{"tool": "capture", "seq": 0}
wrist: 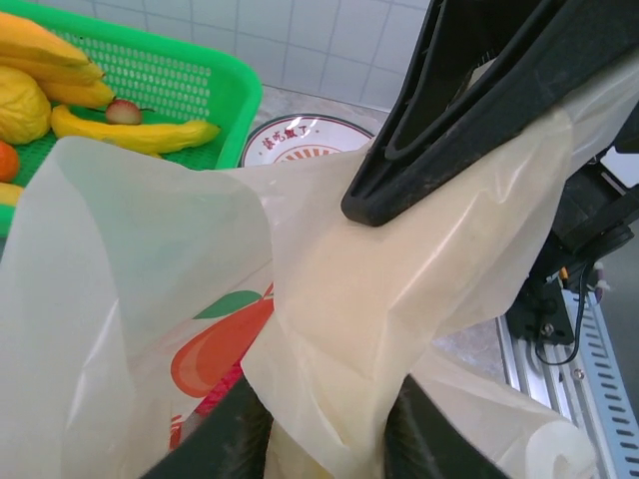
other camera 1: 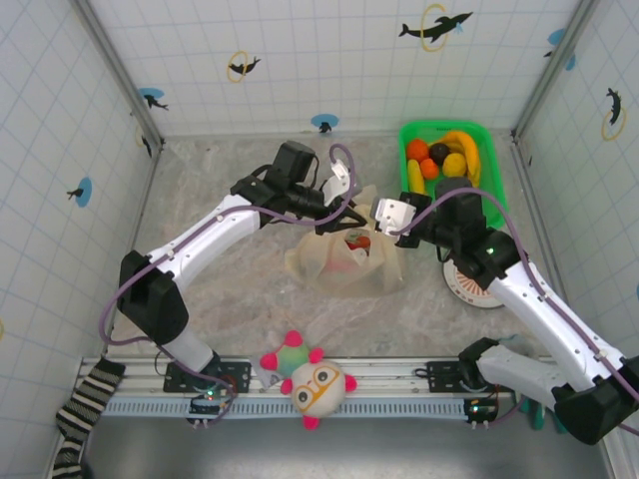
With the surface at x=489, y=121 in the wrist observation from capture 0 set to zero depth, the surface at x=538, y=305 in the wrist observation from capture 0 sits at 14 inches.
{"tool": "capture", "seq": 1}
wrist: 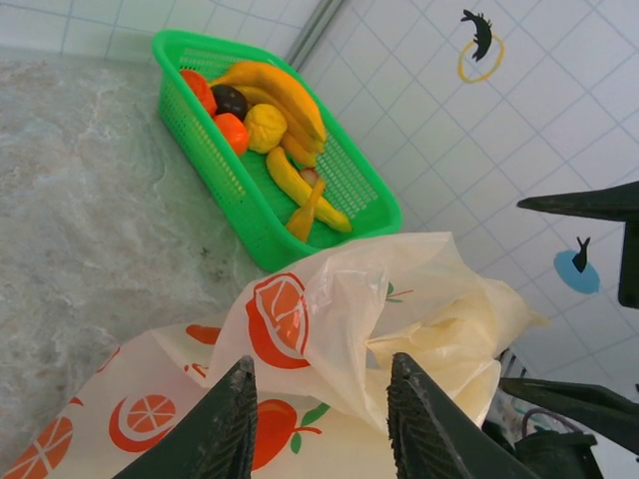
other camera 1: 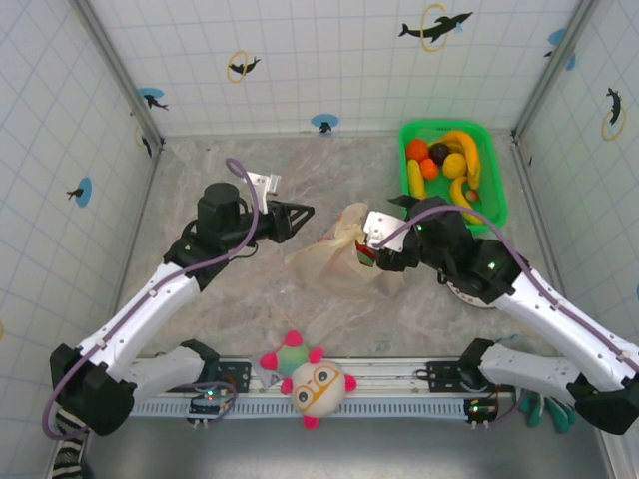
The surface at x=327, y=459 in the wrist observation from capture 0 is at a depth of 3 inches.
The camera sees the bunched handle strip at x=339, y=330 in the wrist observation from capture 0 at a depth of 3 inches.
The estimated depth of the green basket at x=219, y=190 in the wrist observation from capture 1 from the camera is 19 inches.
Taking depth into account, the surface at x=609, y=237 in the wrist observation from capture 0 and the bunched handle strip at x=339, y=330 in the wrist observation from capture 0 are 14 inches apart.
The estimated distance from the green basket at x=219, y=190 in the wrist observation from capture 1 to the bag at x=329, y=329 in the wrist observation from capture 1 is 14 inches.
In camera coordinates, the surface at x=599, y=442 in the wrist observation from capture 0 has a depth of 14 inches.
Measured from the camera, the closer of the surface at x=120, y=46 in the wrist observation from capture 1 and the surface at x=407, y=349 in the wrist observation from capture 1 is the surface at x=407, y=349 in the wrist observation from capture 1.
